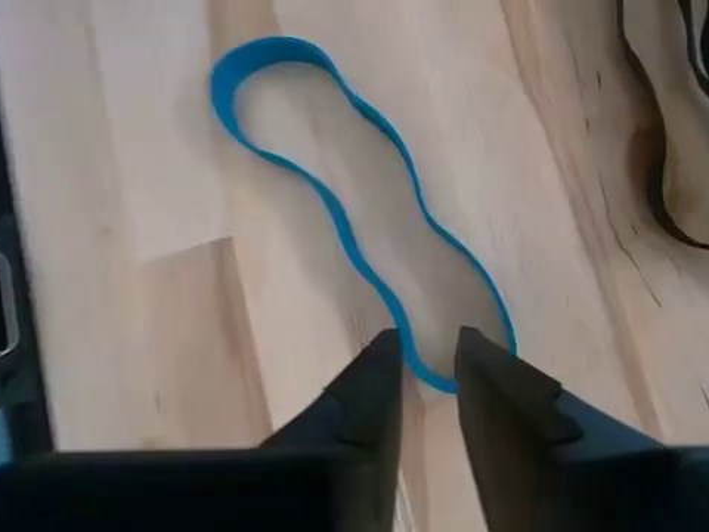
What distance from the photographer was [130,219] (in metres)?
0.204

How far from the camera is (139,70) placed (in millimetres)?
209

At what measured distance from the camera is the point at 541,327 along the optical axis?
0.528ft

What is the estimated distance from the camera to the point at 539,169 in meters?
0.165

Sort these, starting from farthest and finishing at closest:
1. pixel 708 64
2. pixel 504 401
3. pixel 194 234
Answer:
pixel 194 234 > pixel 708 64 > pixel 504 401

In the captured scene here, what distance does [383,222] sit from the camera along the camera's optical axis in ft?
0.582

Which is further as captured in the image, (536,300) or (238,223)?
(238,223)

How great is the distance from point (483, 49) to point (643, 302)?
106 mm

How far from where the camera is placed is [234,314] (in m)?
0.189

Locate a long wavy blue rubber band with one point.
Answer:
(343,223)

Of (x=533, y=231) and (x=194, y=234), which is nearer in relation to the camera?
(x=533, y=231)

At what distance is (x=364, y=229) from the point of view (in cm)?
17.9

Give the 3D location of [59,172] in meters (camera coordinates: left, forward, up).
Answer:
(0.127, 0.215, 0.040)

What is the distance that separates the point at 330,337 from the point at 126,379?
0.087 m

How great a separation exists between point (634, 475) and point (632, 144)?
0.150m

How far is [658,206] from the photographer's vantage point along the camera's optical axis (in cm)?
15.2

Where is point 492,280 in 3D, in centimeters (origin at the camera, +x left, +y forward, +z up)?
(-4.9, 16.6, -0.5)

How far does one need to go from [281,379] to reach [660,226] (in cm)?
14.5
